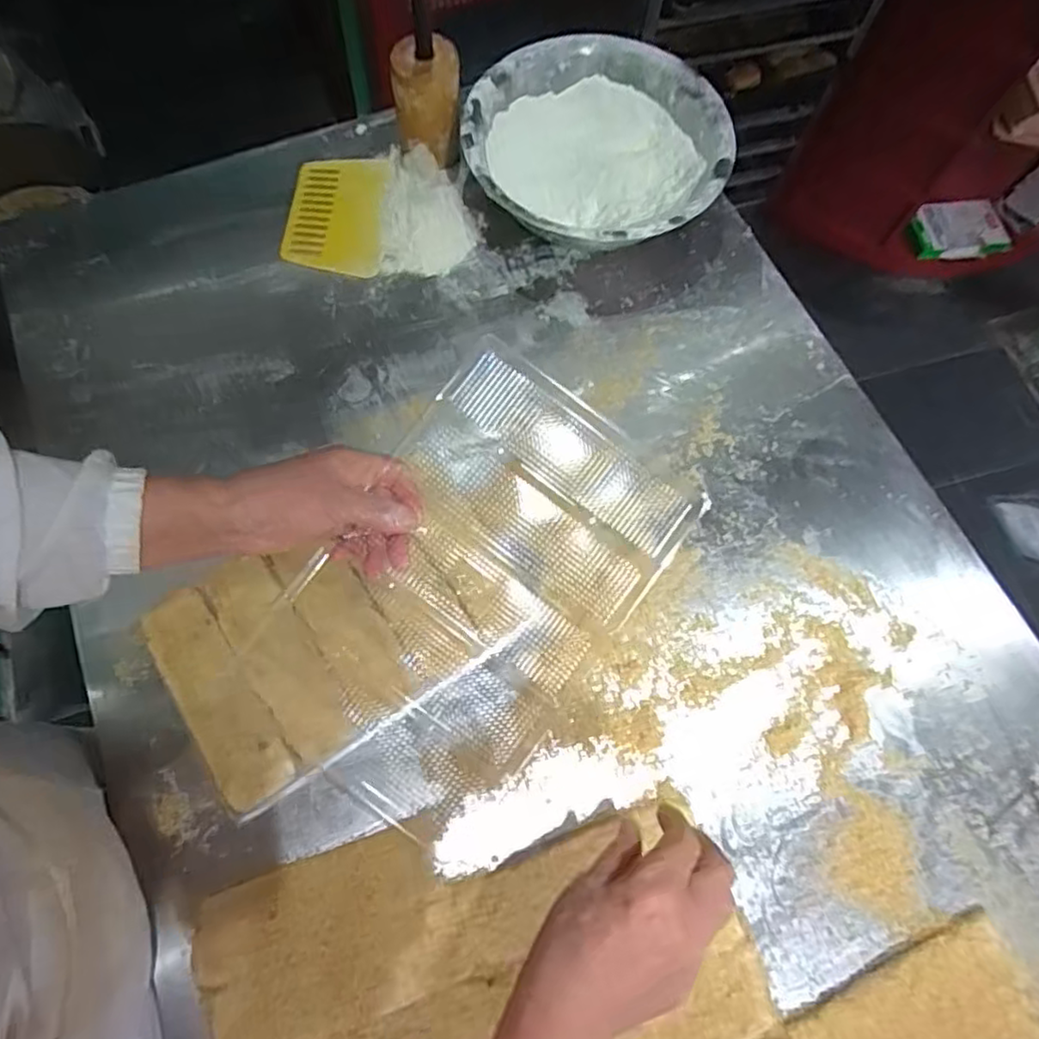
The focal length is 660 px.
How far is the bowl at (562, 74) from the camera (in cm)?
74.6
